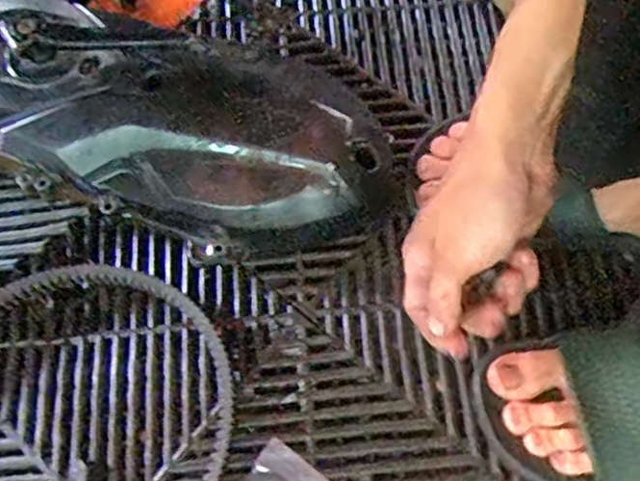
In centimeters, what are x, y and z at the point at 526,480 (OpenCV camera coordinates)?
(14.4, 16.6, 44.6)

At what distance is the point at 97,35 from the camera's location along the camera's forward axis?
49.3cm

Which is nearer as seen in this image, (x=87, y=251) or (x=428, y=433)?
(x=428, y=433)

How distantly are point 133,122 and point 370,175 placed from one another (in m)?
0.179

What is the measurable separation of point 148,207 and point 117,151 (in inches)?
1.87

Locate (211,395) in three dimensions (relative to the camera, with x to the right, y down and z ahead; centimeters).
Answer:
(-7.9, 11.3, 47.6)

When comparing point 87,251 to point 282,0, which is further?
point 282,0

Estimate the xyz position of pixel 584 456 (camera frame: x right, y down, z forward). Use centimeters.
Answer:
(17.4, 14.2, 42.3)

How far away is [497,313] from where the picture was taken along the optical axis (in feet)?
1.300

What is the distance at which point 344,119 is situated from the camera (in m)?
0.462

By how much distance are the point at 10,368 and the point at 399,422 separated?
29.5 cm

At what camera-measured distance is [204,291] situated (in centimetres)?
51.2

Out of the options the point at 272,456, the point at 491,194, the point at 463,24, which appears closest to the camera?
the point at 491,194

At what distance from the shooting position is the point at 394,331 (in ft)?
1.613

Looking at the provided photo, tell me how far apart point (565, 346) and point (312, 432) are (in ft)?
0.623

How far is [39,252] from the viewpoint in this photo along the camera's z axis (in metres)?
0.519

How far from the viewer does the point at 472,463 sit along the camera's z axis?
455mm

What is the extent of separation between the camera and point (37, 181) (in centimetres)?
51.2

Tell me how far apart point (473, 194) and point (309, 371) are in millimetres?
202

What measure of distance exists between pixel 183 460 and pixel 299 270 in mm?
163

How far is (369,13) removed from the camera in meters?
0.606

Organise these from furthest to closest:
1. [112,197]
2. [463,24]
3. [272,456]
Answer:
[463,24], [112,197], [272,456]

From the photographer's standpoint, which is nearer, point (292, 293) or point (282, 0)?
point (292, 293)
